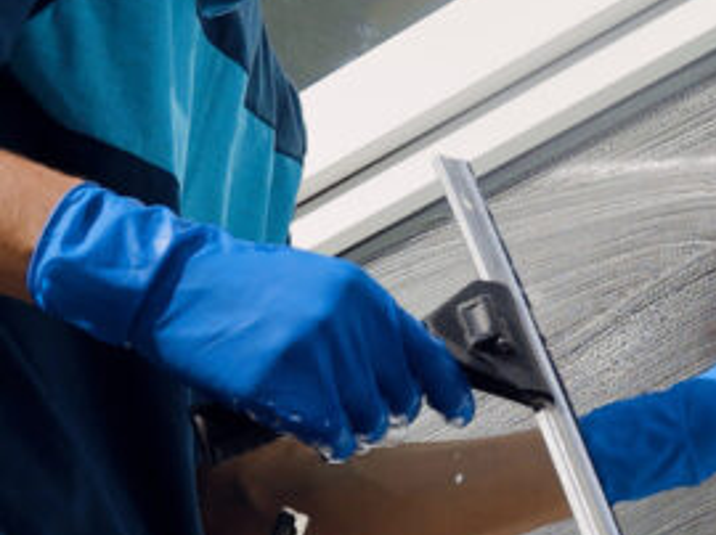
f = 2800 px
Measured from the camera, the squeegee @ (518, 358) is 146.9 cm away.
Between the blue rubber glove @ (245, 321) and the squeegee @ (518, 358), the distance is 15.1 cm.
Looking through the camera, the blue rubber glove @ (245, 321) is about 140.8 cm away.
